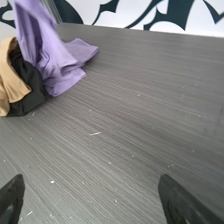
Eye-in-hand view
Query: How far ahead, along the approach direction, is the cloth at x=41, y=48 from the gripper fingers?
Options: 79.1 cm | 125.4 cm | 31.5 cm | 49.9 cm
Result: 31.5 cm
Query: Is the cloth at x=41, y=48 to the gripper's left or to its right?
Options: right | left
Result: left
